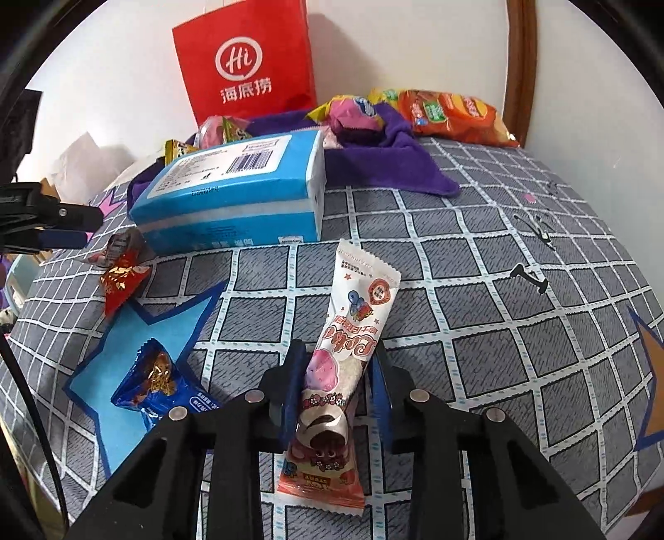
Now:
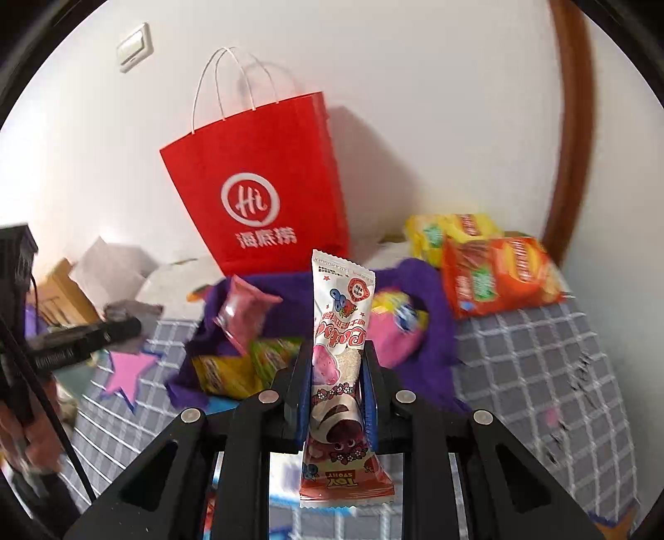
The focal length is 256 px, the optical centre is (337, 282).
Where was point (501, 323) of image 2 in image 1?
[457, 144]
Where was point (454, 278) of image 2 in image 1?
[409, 106]
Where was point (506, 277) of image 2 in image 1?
[455, 110]
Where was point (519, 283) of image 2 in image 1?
[468, 116]
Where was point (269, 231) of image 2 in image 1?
[250, 84]
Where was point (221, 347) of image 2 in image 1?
hidden
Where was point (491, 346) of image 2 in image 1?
[450, 151]
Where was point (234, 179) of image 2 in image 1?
[229, 42]
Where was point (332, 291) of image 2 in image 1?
moved
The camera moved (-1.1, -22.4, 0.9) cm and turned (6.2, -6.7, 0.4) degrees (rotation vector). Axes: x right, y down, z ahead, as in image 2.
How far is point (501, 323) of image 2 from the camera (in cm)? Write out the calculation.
Same point in image 1: (457, 144)
Lens distortion: too large to triangulate
Estimated depth ≈ 28.9 cm
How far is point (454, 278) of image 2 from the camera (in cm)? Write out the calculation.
Same point in image 1: (409, 106)
Lens distortion: too large to triangulate
Estimated depth ≈ 30.8 cm
